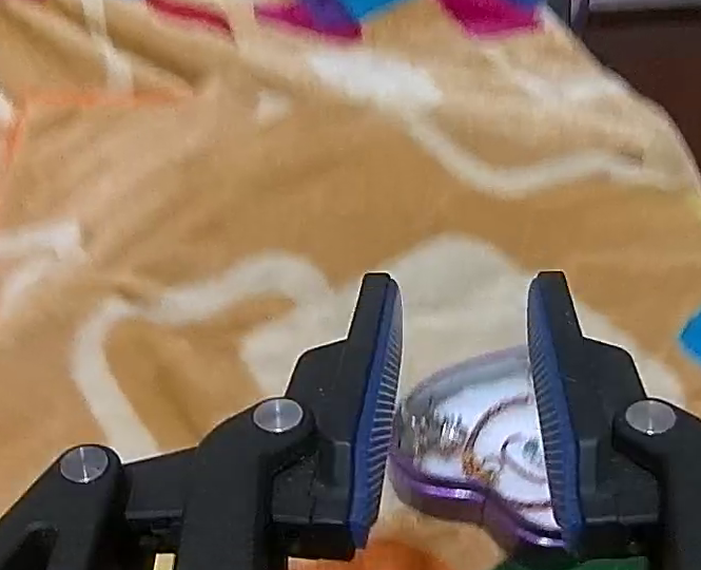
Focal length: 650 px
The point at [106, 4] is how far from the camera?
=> 0.537 m
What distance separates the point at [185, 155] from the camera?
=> 0.393 m
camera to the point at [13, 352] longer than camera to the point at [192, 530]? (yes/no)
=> yes
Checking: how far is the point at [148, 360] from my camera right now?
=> 0.304 m
